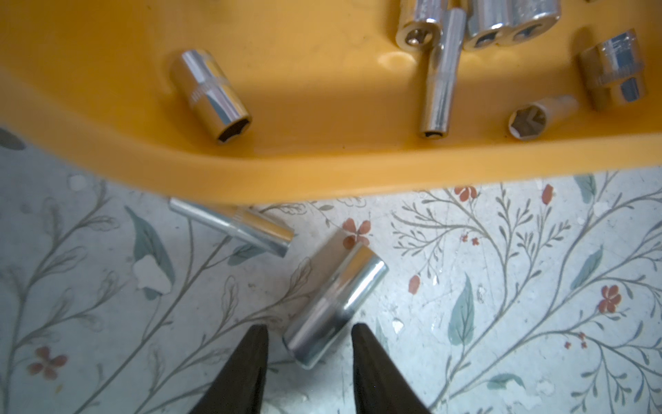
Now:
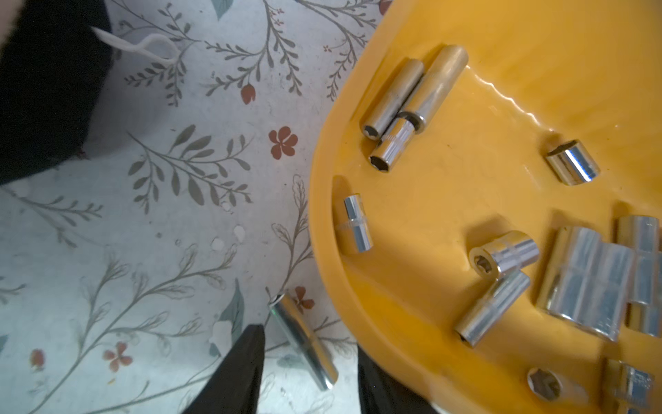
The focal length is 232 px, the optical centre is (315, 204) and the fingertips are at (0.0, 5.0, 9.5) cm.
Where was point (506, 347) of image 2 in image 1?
[475, 113]
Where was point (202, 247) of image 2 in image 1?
[60, 196]
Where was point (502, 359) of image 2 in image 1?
[478, 128]
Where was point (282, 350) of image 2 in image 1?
[226, 247]
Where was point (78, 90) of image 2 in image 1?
out of view
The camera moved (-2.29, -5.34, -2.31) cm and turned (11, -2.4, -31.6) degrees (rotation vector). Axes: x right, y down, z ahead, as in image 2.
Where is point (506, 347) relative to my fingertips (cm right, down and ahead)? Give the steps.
Same point in image 1: (475, 113)
Lens distortion: small, but non-square pixels can throw off triangulation
Depth ≈ 12.3 cm
Right of the camera ≈ 10.2 cm
Down from the camera ≈ 7.1 cm
Offset = (right, down, depth) - fingertips = (10.2, 7.1, 12.3) - (0.0, 5.0, 9.5) = (10.2, 2.1, 2.8) cm
Is that point where the fingertips would close? no
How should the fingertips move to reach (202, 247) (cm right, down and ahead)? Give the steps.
Same point in image 1: (60, 196)
Lens distortion: small
Corrected for the turn = (60, 196) rotated by (-11, 2.4, 31.6) degrees = (117, 118)
Shift in y = 118 - 247 = -129 px
Pixels from centre = 118 - 204 = -86 px
Depth = (focal length · move down - pixels from centre · move ahead) / shift = (232 · (-5.34) - (-86) · (-2.31)) / (-129) = (-1238.88 - 198.66) / (-129) = -1437.54 / (-129) = 11.1 cm
Right of the camera ≈ -5.4 cm
Down from the camera ≈ 1.9 cm
Offset = (right, down, depth) - fingertips = (-5.4, 1.9, 11.1) - (0.0, 5.0, 9.5) = (-5.4, -3.1, 1.6) cm
Is that point where the fingertips would close? no
